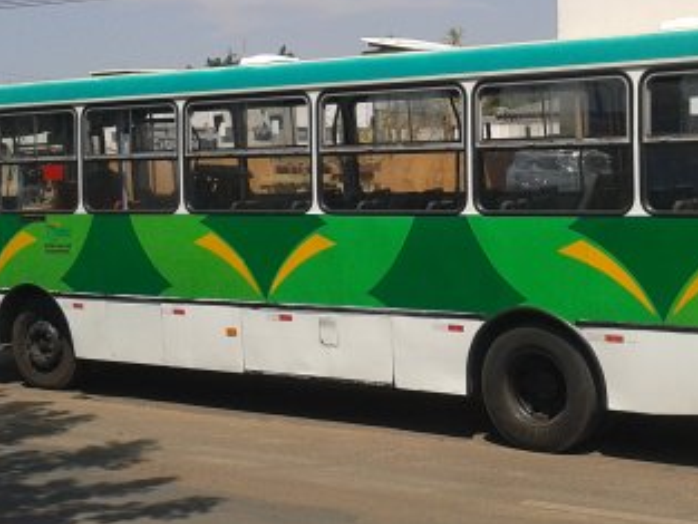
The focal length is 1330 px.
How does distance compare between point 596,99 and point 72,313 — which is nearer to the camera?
point 596,99

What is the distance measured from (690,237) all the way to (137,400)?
6.20 meters

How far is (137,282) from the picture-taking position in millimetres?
12557

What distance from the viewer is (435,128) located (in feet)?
33.7

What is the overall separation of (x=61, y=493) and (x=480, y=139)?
3.91 metres

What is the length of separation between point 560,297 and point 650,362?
831 mm

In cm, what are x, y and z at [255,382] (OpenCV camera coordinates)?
(-95, 123, 1389)

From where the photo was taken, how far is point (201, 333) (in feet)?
39.5

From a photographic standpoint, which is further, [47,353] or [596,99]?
[47,353]

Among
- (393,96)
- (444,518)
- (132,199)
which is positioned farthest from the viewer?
(132,199)

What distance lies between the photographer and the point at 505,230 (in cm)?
993

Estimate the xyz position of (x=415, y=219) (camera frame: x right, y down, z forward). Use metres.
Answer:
(0.53, -0.33, 10.44)

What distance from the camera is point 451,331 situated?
405 inches

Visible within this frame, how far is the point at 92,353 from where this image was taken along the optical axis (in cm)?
1310

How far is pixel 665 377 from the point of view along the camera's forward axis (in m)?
9.17

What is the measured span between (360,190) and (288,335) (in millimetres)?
1448

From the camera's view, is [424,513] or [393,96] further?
[393,96]

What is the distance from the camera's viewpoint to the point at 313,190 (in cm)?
1108

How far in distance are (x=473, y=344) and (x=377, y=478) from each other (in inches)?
53.3

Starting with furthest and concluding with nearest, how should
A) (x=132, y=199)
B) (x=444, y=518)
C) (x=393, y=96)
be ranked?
(x=132, y=199) > (x=393, y=96) > (x=444, y=518)

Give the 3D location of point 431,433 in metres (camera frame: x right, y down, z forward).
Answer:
(0.68, 1.40, 11.01)

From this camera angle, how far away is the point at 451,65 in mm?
10138

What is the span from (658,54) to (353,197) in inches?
115
